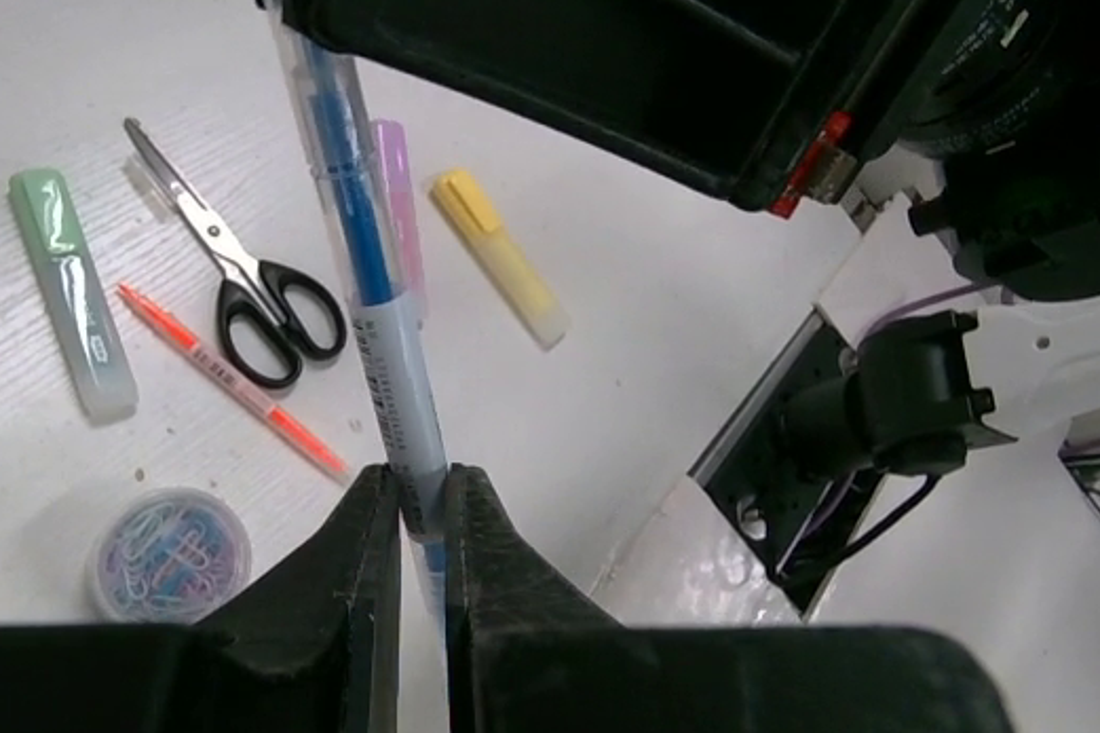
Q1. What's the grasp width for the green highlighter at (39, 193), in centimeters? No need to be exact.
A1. About 2cm

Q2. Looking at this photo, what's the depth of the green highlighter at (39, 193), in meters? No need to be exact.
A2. About 0.37m

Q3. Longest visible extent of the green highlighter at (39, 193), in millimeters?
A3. About 121mm

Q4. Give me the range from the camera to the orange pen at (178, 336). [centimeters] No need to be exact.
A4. About 39cm

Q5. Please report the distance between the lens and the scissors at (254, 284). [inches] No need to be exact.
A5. About 16in

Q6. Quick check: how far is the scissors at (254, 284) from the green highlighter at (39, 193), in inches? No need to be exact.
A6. About 4in

